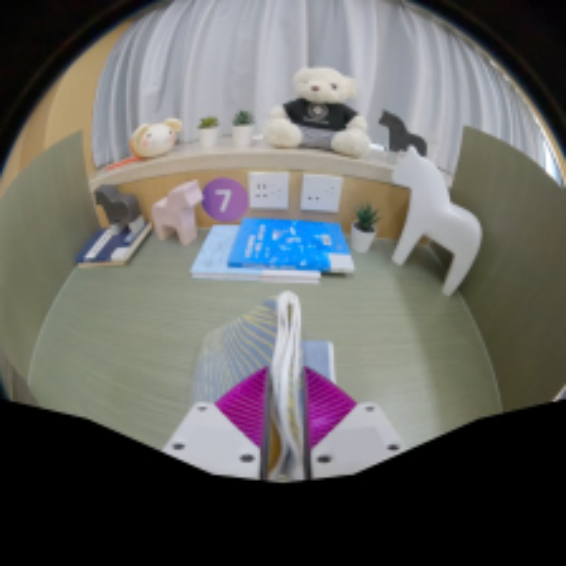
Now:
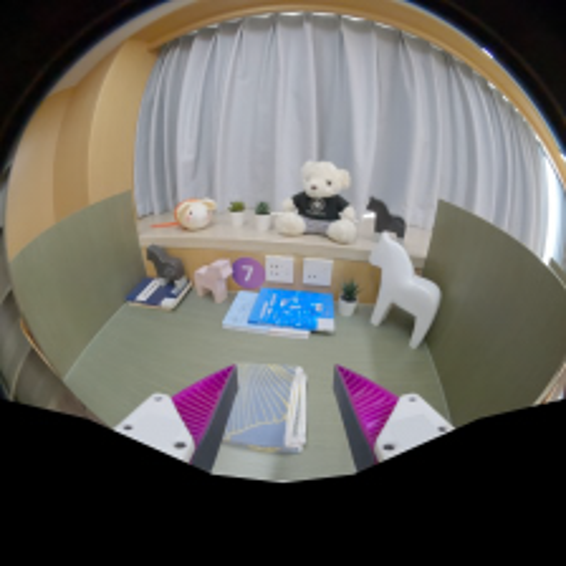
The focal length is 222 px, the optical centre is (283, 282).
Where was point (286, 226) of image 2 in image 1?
[277, 134]
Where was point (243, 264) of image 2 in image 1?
[218, 188]
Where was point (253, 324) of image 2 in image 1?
[237, 268]
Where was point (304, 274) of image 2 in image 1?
[303, 195]
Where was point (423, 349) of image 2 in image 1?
[457, 298]
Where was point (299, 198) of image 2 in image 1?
[293, 105]
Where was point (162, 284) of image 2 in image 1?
[116, 232]
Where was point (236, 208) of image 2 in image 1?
[207, 124]
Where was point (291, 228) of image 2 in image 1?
[284, 138]
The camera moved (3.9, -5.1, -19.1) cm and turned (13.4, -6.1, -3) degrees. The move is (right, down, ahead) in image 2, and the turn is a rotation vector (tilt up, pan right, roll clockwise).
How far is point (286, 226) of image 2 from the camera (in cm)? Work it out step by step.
Same point in image 1: (277, 134)
Lens distortion: too large to triangulate
Depth by eye: about 67.1 cm
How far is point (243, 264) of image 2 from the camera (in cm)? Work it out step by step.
Same point in image 1: (218, 188)
Lens distortion: too large to triangulate
Depth by eye: about 71.1 cm
